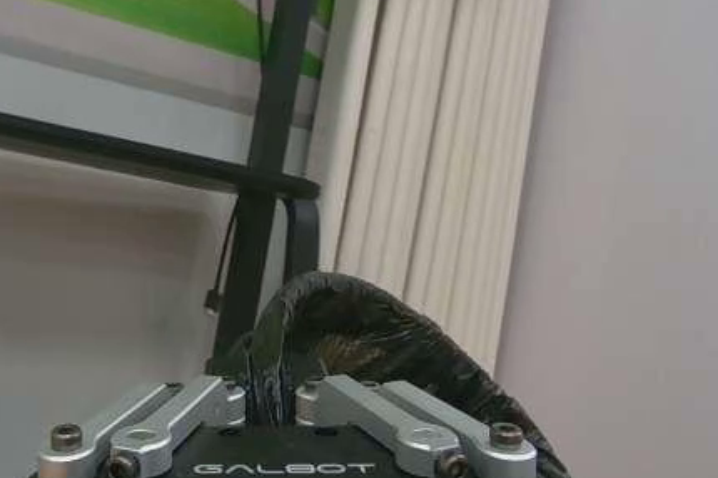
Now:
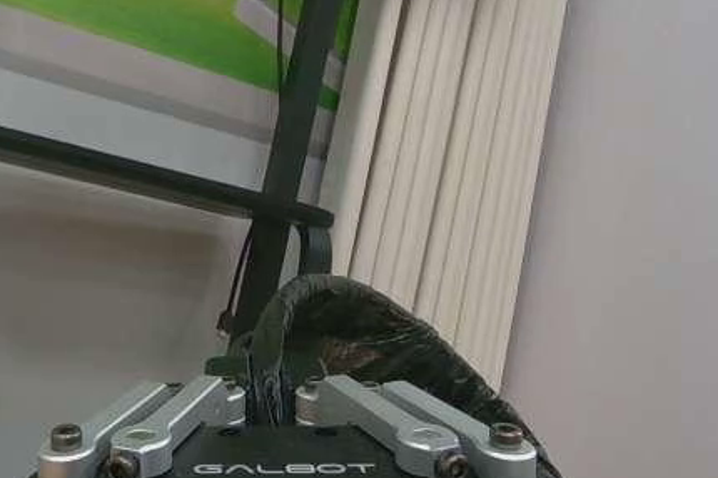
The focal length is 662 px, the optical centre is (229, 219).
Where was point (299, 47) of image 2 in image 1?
[280, 13]
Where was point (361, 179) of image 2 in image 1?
[348, 149]
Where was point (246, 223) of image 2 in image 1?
[231, 198]
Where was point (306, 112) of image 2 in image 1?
[289, 81]
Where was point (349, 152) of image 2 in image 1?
[335, 121]
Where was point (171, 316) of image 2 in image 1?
[157, 297]
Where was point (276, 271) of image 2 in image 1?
[263, 246]
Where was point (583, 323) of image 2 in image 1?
[579, 288]
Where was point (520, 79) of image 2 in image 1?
[509, 39]
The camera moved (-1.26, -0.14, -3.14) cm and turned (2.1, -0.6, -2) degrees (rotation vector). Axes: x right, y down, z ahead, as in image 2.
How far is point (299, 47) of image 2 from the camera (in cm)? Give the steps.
In image 1: (280, 13)
Lens distortion: small
Corrected for the turn = (280, 13) rotated by (-2.1, 0.6, 2) degrees = (293, 41)
Parallax in x = 293 - 299 = -6 px, too small to triangulate
Depth ≈ 96.6 cm
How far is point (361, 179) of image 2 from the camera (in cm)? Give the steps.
In image 1: (348, 149)
Lens distortion: small
Corrected for the turn = (348, 149) rotated by (-2.1, 0.6, 2) degrees = (357, 178)
Parallax in x = 357 - 361 = -4 px, too small to triangulate
Depth ≈ 98.2 cm
